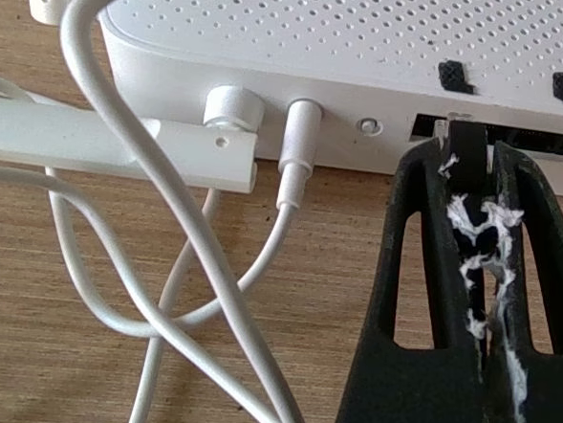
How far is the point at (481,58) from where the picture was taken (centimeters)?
Somewhere near 15.8 centimeters.

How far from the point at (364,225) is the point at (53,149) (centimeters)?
Approximately 7.8 centimeters.

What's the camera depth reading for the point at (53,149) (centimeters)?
Close to 15.0 centimeters.

